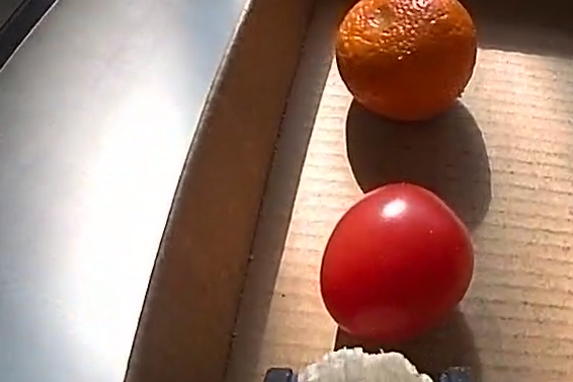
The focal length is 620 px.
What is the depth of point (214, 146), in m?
0.12
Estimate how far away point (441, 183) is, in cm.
15.4
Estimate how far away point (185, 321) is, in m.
0.11
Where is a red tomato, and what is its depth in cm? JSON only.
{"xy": [399, 257], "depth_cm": 11.5}
